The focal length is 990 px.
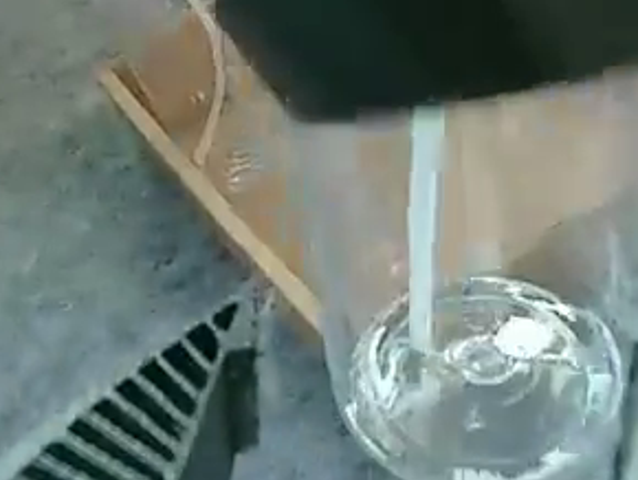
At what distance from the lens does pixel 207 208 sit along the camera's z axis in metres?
0.32

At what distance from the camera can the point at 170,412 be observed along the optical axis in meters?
0.11

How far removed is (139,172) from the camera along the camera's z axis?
1.164ft

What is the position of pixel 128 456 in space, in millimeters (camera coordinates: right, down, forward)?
(-20, 22, 103)

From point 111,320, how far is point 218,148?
71 millimetres

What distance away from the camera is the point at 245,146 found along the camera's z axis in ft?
1.12

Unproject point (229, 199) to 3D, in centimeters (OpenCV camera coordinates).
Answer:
(-3.0, -1.4, 33.0)

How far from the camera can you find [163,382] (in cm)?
11.6

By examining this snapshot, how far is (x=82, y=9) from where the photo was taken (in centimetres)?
42.9

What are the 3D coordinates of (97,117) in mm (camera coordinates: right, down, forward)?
(-86, -47, 380)

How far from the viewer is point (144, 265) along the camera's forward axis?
1.075 feet

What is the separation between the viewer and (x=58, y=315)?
323 millimetres

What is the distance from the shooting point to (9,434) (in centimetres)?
29.9
